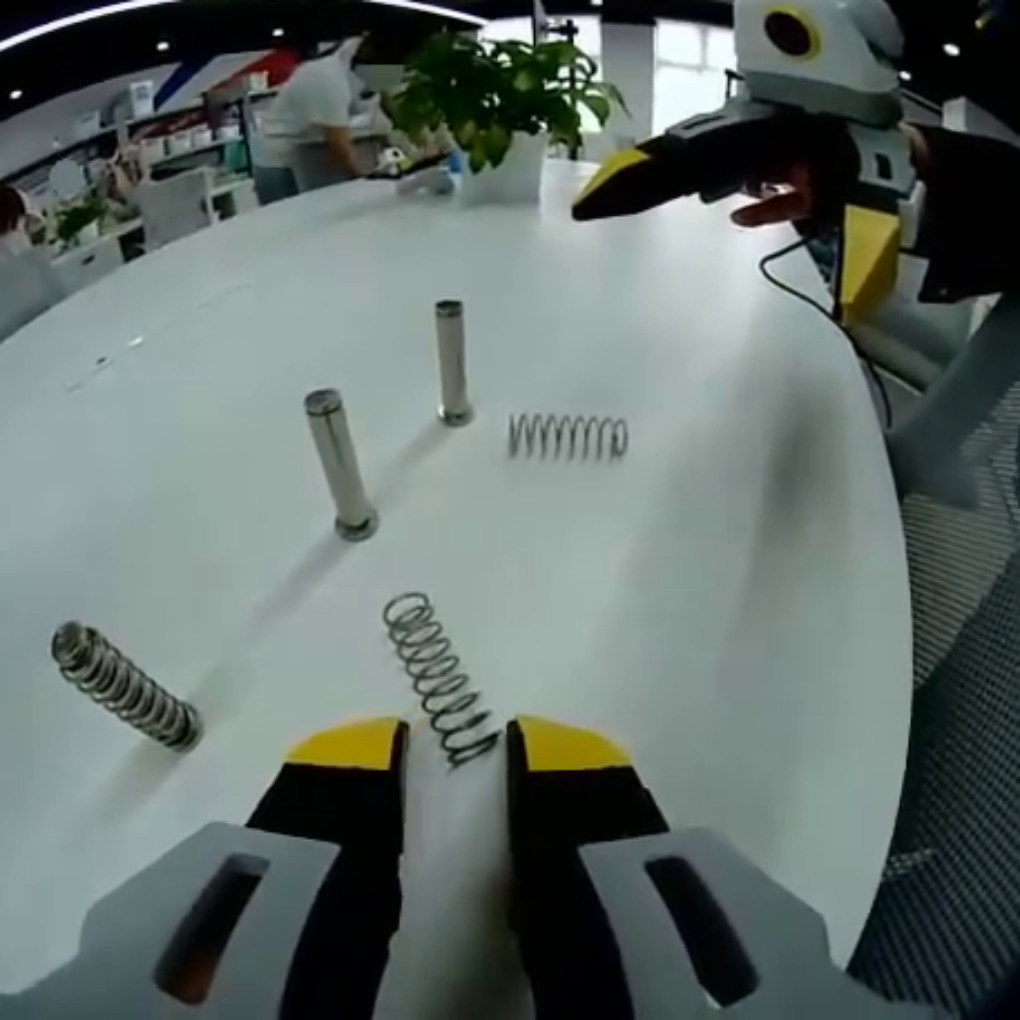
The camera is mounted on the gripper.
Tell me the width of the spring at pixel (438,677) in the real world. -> roughly 1.7 cm
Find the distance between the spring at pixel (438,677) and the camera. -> 13.3 cm from the camera.
